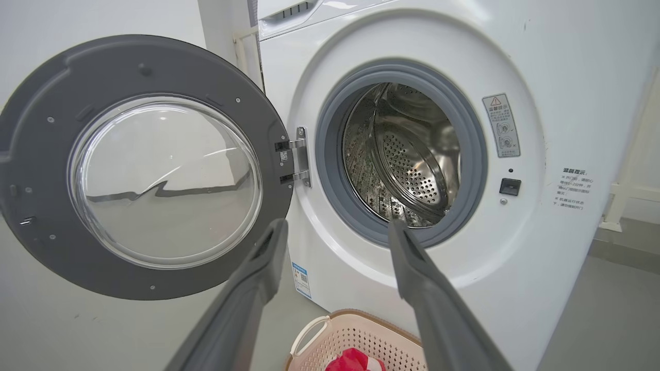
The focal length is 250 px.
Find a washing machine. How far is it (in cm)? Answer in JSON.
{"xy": [484, 66], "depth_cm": 30.7}
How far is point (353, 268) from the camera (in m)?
0.576
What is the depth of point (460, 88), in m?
0.337
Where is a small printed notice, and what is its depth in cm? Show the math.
Pixel: (574, 187)
Endpoints: (569, 208), (579, 169)
Size in the image = √((579 - 569)² + (208 - 169)²) = 40 px
Real size ≈ 4.6 cm
Distance from the camera = focal length · real size / size in the image = 250 · 4.6 / 40 = 28.8 cm
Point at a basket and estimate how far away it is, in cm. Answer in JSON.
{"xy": [351, 330], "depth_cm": 58.1}
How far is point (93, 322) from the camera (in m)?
0.770
